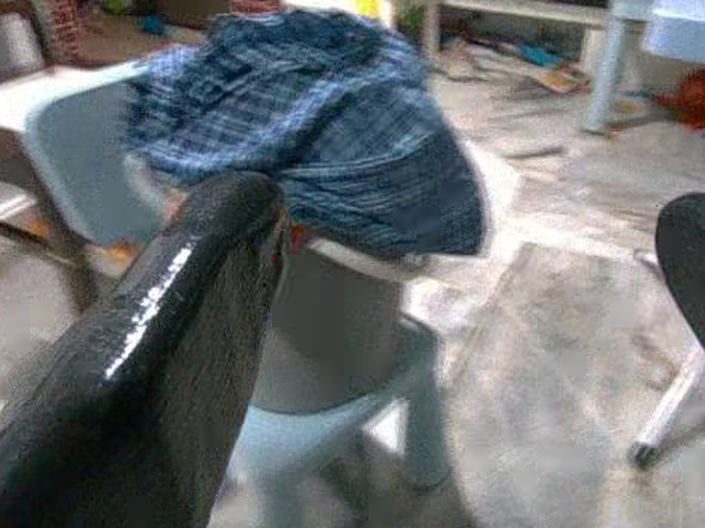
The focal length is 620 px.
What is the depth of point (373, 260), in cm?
54.8
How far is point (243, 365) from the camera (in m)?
0.08
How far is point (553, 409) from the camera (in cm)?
108.3
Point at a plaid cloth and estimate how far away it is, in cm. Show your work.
Pixel: (314, 100)
Edge pixels: (152, 57), (473, 173)
Size in pixels = √((473 - 152)² + (173 - 57)²) = 341 px
Physical size ≈ 30.3 cm
Distance from the camera = focal length × physical size / size in pixels = 620 × 30.3 / 341 = 55.1 cm
